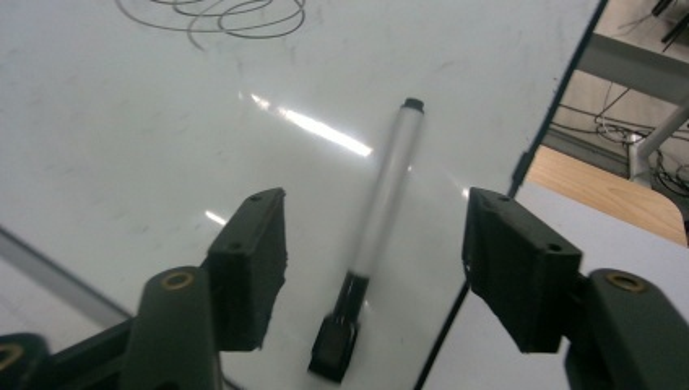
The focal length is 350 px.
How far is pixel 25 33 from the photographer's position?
20.2 centimetres

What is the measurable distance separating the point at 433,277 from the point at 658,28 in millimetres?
2516

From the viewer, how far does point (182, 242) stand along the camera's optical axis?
17.1cm

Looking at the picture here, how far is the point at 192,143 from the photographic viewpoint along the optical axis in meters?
0.174

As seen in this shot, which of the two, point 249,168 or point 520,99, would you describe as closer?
point 520,99

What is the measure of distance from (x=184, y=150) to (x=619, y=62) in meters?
1.679

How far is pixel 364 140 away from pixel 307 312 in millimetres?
80

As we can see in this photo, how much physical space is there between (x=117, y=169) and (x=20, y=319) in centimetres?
10.4

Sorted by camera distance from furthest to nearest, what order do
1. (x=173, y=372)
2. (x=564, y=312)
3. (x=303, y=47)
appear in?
(x=303, y=47) → (x=564, y=312) → (x=173, y=372)

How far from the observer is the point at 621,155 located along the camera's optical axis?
149.6cm

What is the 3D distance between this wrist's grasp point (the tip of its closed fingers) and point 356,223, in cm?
4.3

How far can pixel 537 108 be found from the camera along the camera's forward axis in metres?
0.143

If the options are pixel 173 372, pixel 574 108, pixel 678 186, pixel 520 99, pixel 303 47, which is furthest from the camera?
pixel 574 108

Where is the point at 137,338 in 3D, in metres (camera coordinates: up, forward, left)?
(-0.022, 0.054, 0.032)

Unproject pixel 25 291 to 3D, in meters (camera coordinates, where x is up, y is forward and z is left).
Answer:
(-0.057, 0.204, 0.185)

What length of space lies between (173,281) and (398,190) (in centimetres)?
10.3

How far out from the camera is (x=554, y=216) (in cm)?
29.9

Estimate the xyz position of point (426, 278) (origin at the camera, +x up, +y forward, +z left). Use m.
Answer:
(-0.035, 0.147, -0.034)

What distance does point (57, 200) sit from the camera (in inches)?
7.40

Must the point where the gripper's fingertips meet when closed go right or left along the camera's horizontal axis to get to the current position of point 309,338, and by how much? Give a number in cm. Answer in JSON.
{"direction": "left", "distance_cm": 2.4}

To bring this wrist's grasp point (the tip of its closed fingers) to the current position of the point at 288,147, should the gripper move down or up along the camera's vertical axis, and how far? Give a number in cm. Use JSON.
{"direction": "up", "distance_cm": 2.8}

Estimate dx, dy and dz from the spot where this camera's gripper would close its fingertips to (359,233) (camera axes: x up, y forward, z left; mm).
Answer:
(-10, 42, 2)

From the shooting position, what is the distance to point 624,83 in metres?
1.374

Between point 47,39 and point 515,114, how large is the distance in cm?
25.0

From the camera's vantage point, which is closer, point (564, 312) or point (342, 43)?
point (564, 312)

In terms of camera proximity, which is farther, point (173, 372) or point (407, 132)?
point (407, 132)

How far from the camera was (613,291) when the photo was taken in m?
0.062
